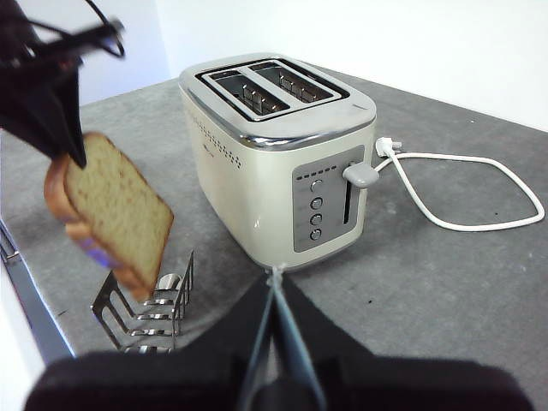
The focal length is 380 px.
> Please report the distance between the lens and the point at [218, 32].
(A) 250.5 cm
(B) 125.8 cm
(B) 125.8 cm
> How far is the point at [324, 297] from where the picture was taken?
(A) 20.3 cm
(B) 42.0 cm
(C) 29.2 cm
(B) 42.0 cm
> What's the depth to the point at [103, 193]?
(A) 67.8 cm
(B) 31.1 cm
(B) 31.1 cm
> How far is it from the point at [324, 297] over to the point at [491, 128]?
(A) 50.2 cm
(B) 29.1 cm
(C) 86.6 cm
(A) 50.2 cm
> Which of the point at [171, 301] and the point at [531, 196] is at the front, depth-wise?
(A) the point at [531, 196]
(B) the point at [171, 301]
(B) the point at [171, 301]
